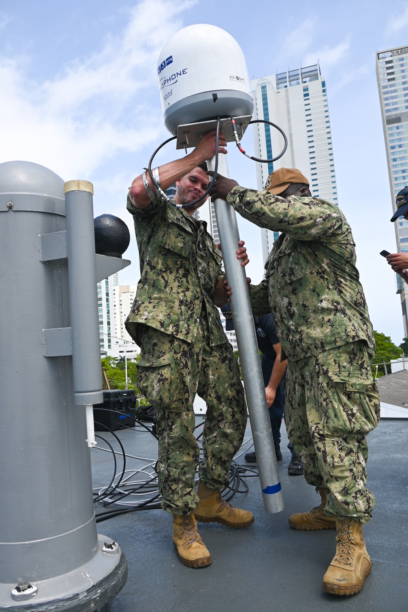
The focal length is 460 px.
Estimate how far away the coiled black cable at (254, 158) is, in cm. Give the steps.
Edge pixels: (235, 140), (287, 140)
Physical size ≈ 28.1 cm
Size in the image = 287 - 235 = 52 px
Distance = focal length × physical size / size in the image = 460 × 28.1 / 52 = 248.6 cm
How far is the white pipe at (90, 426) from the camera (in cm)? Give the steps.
Edge pixels: (87, 404), (92, 447)
Physical size ≈ 12.7 cm
Size in the image = √((92 - 87)² + (447 - 404)²) = 43 px
Distance = focal length × physical size / size in the image = 460 × 12.7 / 43 = 135.9 cm
